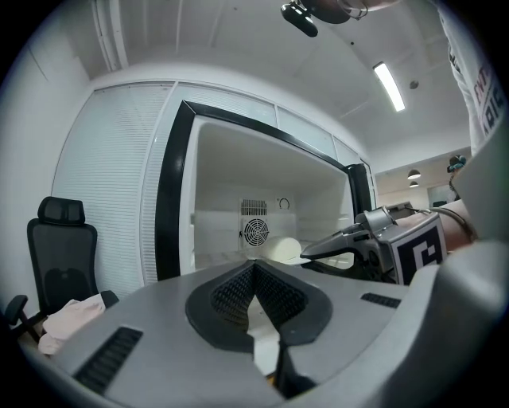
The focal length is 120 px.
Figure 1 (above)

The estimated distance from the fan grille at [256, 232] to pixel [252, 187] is 13.5 cm.
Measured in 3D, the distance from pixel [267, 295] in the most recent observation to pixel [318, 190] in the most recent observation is 35.1 cm.
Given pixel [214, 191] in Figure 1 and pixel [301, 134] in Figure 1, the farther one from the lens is pixel [301, 134] in Figure 1.
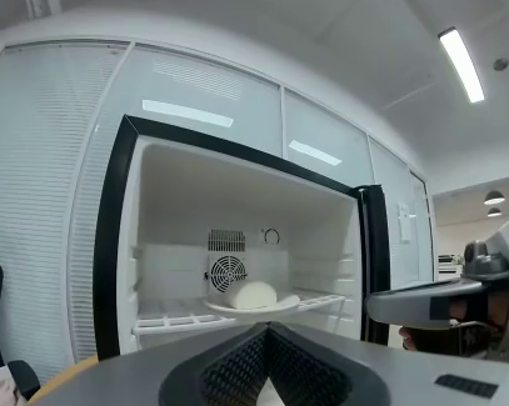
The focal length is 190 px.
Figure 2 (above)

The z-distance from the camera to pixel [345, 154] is 152.8 cm.
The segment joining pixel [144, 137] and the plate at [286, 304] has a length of 28.3 cm.
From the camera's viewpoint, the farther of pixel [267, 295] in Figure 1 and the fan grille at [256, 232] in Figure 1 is the fan grille at [256, 232] in Figure 1.
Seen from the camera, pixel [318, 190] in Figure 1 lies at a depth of 35.3 cm.
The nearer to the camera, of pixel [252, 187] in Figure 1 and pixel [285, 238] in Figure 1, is pixel [285, 238] in Figure 1.
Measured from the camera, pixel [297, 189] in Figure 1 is 39.3 cm away.
